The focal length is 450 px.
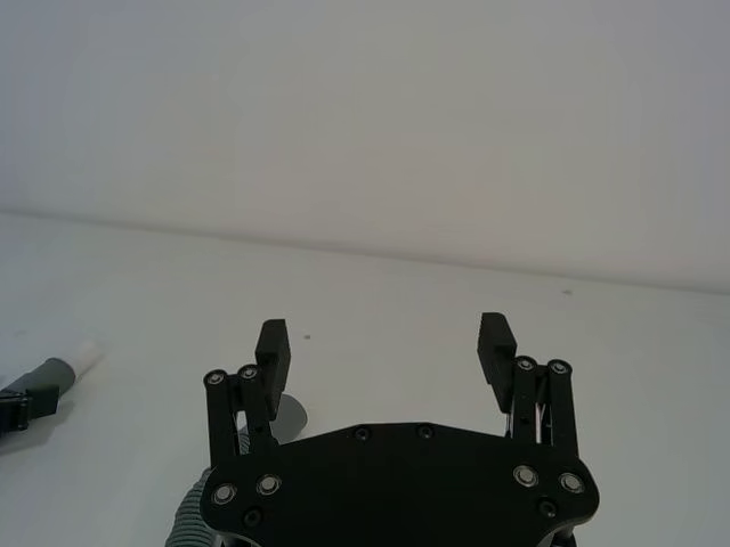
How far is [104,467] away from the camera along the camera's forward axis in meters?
0.289

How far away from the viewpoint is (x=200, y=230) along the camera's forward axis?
0.565 meters

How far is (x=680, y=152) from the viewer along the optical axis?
0.429 metres

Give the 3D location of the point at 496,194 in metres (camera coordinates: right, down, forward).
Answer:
(0.139, -0.085, 0.480)

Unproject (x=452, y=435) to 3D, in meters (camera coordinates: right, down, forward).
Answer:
(0.021, 0.041, 0.113)

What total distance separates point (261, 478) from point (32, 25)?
573mm

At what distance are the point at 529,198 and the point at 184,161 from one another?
39.1cm

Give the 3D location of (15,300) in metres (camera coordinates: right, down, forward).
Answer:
(-0.339, 0.026, 0.427)

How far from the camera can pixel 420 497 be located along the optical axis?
97 millimetres

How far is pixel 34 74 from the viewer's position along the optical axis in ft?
1.613

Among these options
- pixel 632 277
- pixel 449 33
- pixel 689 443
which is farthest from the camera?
pixel 632 277

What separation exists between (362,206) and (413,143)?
93mm

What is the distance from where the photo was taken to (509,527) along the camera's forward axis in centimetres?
9.1

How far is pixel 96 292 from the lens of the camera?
0.443 metres

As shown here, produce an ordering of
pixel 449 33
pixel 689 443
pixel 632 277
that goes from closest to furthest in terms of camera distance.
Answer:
pixel 689 443 → pixel 449 33 → pixel 632 277

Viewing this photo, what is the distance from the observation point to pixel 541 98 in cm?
42.2

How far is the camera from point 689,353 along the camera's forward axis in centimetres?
40.5

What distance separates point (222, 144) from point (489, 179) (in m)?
0.294

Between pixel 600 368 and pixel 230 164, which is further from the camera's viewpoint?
pixel 230 164

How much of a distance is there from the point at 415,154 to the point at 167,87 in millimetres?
275

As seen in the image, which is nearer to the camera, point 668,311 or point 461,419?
point 461,419

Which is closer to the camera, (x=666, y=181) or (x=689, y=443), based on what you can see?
(x=689, y=443)

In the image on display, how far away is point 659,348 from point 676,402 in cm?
6.8
